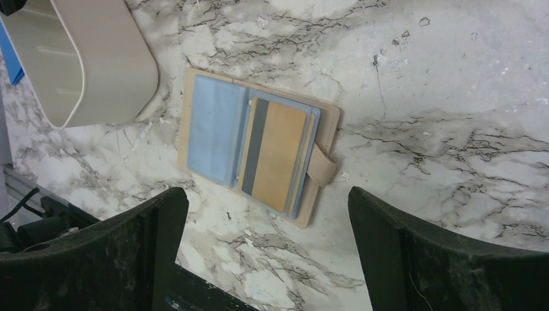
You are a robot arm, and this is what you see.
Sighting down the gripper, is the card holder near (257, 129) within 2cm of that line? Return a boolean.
False

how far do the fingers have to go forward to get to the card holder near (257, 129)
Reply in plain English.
Along the gripper's pointing direction, the card holder near (257, 129) lies ahead of the fingertips by 3.4in.

